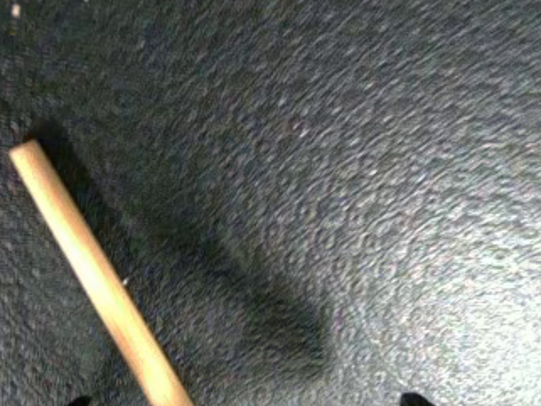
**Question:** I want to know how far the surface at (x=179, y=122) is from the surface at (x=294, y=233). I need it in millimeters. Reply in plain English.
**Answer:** The surface at (x=179, y=122) and the surface at (x=294, y=233) sit about 28 millimeters from each other.

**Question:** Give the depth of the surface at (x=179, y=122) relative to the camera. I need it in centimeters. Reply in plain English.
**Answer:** The depth of the surface at (x=179, y=122) is 8.9 centimeters.

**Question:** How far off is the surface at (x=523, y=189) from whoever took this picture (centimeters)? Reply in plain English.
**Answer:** The estimated depth of the surface at (x=523, y=189) from the camera is 10.8 centimeters.

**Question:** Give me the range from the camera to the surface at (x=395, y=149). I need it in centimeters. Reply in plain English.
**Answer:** The camera is separated from the surface at (x=395, y=149) by 9.9 centimeters.

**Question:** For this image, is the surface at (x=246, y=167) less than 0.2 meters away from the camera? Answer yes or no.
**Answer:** Yes

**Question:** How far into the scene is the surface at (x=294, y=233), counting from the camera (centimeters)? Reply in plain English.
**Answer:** From where the picture was taken, the surface at (x=294, y=233) is about 9.9 centimeters away.

